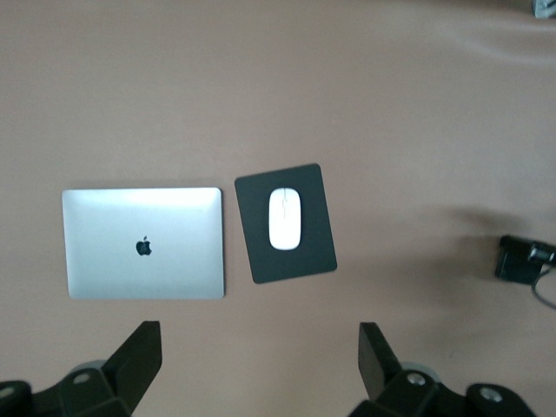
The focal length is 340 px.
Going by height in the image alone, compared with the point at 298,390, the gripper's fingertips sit higher.
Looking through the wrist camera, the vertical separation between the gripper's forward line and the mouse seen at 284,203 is 1.5 in up.
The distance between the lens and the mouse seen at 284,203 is 23.9 in.
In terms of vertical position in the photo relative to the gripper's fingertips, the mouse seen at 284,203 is further up.
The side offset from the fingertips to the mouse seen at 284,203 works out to 0.6 in right.
